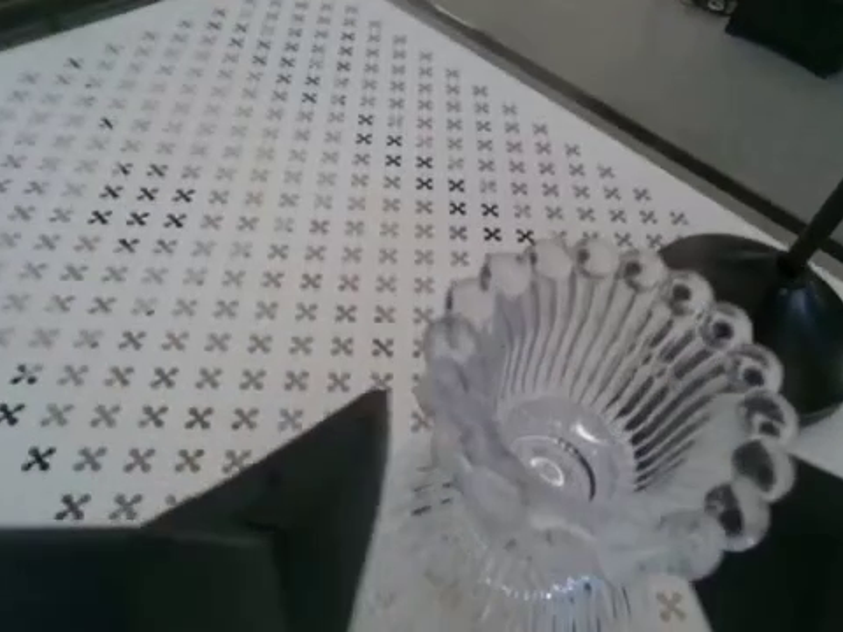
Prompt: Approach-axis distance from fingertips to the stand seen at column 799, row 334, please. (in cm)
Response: 4.5 centimeters

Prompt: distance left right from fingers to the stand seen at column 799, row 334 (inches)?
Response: right 3.1 inches

